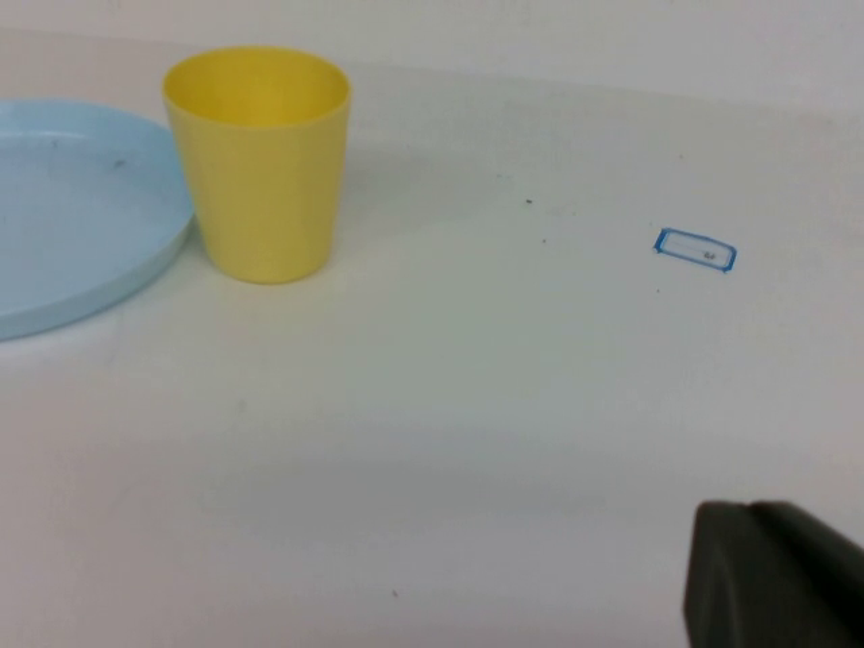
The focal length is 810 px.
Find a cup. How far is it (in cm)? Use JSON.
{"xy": [259, 162], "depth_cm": 32.6}
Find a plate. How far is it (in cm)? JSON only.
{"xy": [68, 218], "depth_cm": 40.3}
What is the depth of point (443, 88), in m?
0.53
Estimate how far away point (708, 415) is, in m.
0.34
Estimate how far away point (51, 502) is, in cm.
28.4
